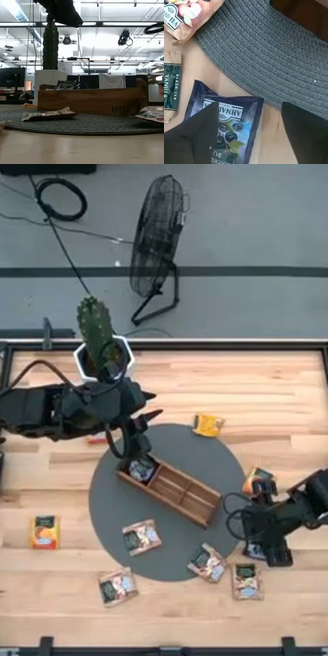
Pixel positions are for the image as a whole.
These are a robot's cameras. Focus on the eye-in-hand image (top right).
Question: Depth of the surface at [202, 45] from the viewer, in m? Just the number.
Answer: 0.136

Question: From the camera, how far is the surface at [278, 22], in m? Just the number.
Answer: 0.137

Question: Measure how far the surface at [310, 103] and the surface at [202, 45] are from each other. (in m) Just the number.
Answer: 0.111

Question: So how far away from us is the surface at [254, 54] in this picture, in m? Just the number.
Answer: 0.134

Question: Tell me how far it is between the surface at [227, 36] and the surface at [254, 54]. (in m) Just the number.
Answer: 0.030

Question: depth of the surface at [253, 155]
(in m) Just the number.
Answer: 0.127

